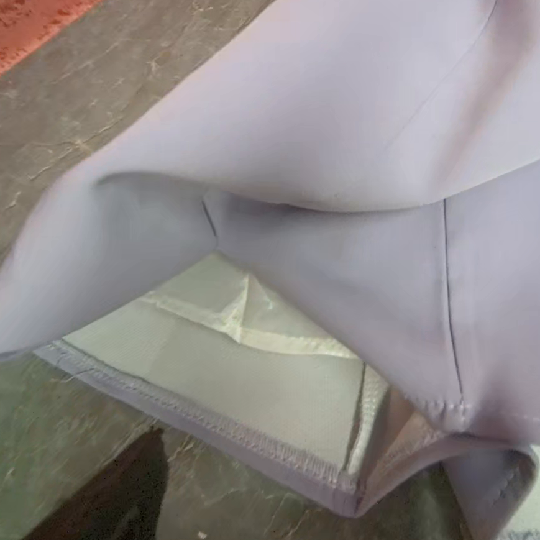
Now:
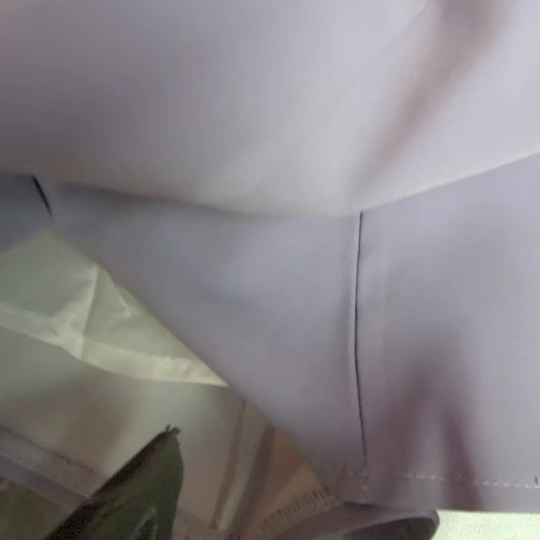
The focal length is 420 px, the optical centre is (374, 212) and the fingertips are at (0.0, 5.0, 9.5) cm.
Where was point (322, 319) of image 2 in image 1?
[419, 293]
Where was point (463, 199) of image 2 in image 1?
[536, 185]
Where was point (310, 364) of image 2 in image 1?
[411, 328]
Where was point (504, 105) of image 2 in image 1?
out of view
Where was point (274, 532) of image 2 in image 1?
[392, 466]
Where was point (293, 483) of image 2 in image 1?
[406, 428]
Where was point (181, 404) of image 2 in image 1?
[315, 373]
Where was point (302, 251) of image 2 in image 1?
[399, 240]
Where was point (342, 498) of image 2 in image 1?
[445, 430]
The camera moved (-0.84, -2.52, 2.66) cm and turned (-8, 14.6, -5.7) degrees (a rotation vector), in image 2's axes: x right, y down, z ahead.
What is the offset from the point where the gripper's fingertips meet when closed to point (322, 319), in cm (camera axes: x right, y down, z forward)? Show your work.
Match in image 1: (419, 293)
Lens distortion: small
With the camera's turn undone = (419, 293) rotated by (8, -14.6, 5.7) degrees = (306, 232)
Parallax in y = 232 - 319 = -87 px
Pixels from centre = 232 - 212 = 20 px
Depth = (focal length * move down - pixels from centre * move ahead) / parallax = (420 * (-2.52) - 20 * 2.66) / (-87) = (-1058.4 - 53.2) / (-87) = -1111.6 / (-87) = 12.8 cm
Right of the camera ~ -1.6 cm
Down from the camera ~ 3.1 cm
Offset = (right, down, depth) - fingertips = (-1.6, 3.1, 12.8) - (0.0, 5.0, 9.5) = (-1.6, -1.9, 3.3) cm
If I closed now, would that point be between the fingertips? no
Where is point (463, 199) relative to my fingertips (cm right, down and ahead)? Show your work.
Match in image 1: (536, 185)
Lens distortion: small
With the camera's turn undone = (536, 185) rotated by (8, -14.6, 5.7) degrees = (428, 139)
Parallax in y = 139 - 199 = -60 px
Pixels from centre = 139 - 212 = -73 px
Depth = (focal length * move down - pixels from centre * move ahead) / parallax = (420 * (-2.52) - (-73) * 2.66) / (-60) = (-1058.4 - (-194.18)) / (-60) = -864.22 / (-60) = 14.4 cm
Right of the camera = (x - centre x) * depth / focal length = (463 - 374) * 14.4 / 420 = 3.1 cm
Down from the camera = (y - centre y) * depth / focal length = (199 - 212) * 14.4 / 420 = -0.4 cm
Offset = (right, down, depth) - fingertips = (3.1, -0.4, 14.4) - (0.0, 5.0, 9.5) = (3.1, -5.4, 4.9) cm
If I closed now, would that point be between the fingertips? no
